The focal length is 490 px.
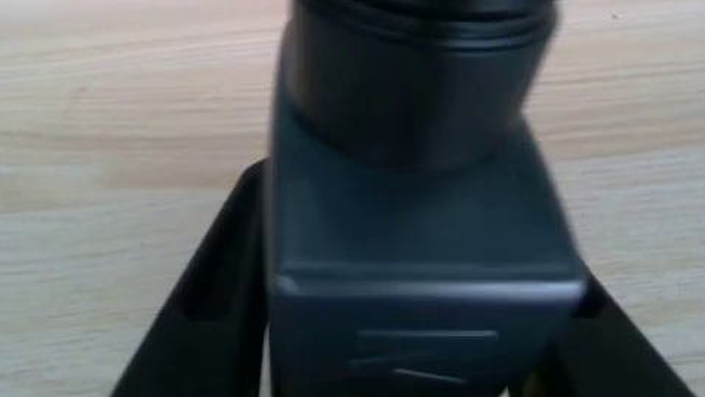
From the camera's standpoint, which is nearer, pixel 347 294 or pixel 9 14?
pixel 347 294

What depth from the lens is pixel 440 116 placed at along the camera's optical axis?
0.212ft

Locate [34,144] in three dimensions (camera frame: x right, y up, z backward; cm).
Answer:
(-13.7, 2.3, -20.4)

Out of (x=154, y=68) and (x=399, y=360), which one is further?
(x=154, y=68)

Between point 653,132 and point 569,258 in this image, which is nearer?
point 569,258

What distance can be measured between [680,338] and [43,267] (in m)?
0.20

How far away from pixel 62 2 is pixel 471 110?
0.33 metres

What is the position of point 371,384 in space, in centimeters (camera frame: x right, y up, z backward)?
(0.3, -2.9, -7.6)

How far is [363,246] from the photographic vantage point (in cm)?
6.3

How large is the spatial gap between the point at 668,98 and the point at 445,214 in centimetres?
20.0

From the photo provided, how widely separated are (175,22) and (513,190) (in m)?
0.26

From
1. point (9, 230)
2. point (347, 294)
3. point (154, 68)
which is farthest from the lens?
point (154, 68)

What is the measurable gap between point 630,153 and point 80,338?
0.20m

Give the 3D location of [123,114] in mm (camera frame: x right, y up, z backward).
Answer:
(-104, 38, -216)

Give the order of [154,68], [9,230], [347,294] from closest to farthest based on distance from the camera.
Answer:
[347,294] → [9,230] → [154,68]

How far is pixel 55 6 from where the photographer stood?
11.61 inches

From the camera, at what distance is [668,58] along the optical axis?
23.7 cm

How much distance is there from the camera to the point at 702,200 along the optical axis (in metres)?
0.17

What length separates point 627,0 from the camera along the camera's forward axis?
0.914 ft

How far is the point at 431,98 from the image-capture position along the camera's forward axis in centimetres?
6.2

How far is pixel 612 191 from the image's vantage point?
178mm

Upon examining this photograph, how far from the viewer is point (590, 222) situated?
0.17m

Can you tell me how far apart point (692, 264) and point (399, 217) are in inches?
5.36
